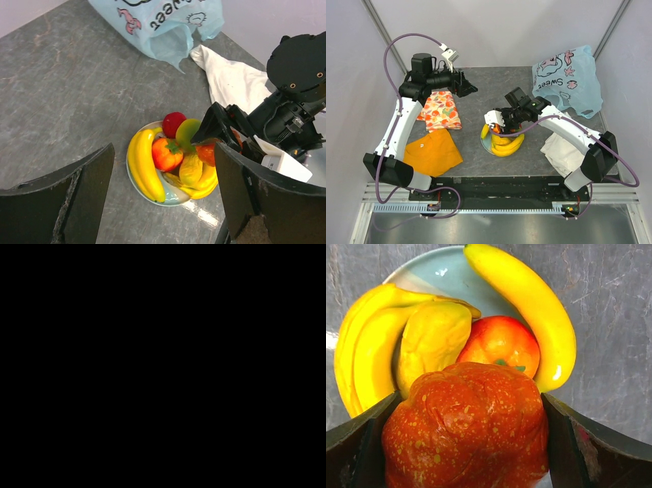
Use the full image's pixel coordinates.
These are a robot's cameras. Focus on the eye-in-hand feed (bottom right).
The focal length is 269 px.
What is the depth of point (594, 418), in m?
0.366
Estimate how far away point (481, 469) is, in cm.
10.1
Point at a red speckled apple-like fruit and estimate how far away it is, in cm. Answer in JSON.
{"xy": [469, 440], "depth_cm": 9.7}
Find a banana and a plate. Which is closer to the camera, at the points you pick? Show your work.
Banana: pixel (530, 310), depth ≈ 22.8 cm
Plate: pixel (434, 273), depth ≈ 26.4 cm
Compare the depths: 22.8 < 26.4
Closer to the camera: banana
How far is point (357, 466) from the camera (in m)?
0.092
